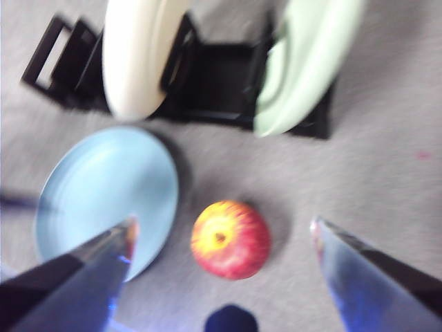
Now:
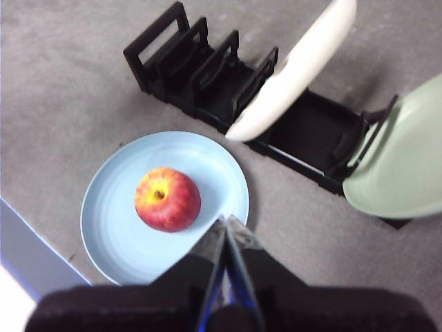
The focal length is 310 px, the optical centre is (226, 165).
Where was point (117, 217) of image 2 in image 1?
[71, 233]
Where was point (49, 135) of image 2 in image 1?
[0, 183]
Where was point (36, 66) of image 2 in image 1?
out of view
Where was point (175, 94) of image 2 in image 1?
[89, 100]
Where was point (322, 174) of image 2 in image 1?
[236, 117]
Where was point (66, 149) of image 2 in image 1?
[17, 190]
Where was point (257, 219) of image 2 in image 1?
[194, 185]
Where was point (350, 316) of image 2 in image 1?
on the gripper
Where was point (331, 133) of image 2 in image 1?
[241, 74]
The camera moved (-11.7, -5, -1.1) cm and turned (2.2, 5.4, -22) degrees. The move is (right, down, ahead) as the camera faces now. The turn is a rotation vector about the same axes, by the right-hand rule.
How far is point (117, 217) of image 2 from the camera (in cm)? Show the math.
Same point in image 1: (71, 233)
Lens distortion: small
With the camera's turn undone = (71, 233) rotated by (-2.2, -5.4, 22) degrees = (14, 177)
Parallax in x = 14 - 117 = -103 px
Pixels from centre = 14 - 226 = -212 px
Depth = (focal length * move right - pixels from centre * move ahead) / parallax = (310 * (-11.7) - (-212) * (-1.1)) / (-103) = (-3627 - 233.2) / (-103) = -3860.2 / (-103) = 37.5 cm
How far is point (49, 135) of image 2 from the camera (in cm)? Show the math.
Same point in image 1: (0, 183)
Lens distortion: small
With the camera's turn undone = (0, 183) rotated by (-2.2, -5.4, 22) degrees = (-38, 98)
Parallax in x = -38 - 49 = -87 px
Pixels from centre = -38 - 226 = -264 px
Depth = (focal length * move right - pixels from centre * move ahead) / parallax = (310 * (-11.7) - (-264) * (-1.1)) / (-87) = (-3627 - 290.4) / (-87) = -3917.4 / (-87) = 45.0 cm
